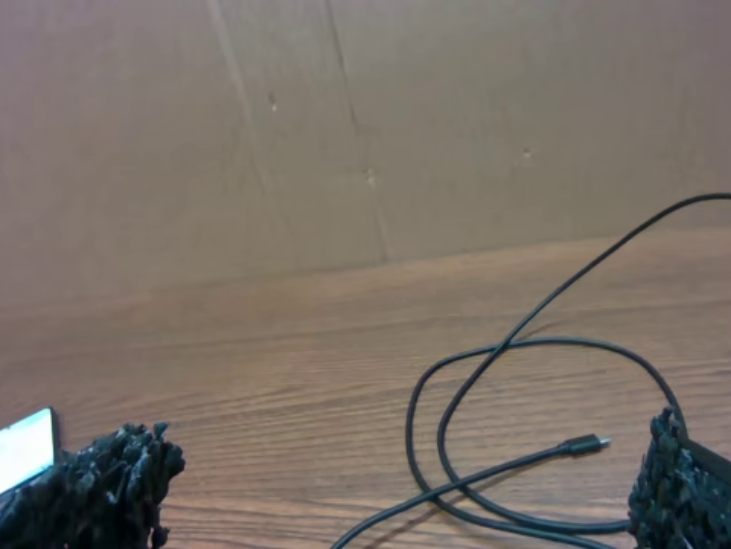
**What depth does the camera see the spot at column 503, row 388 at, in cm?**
38.0 centimetres

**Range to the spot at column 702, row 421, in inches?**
11.8 inches

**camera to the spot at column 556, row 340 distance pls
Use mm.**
416 millimetres

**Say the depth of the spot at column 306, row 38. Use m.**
0.575 metres

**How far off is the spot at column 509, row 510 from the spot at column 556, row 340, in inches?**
6.9 inches

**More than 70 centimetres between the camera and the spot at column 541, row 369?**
no

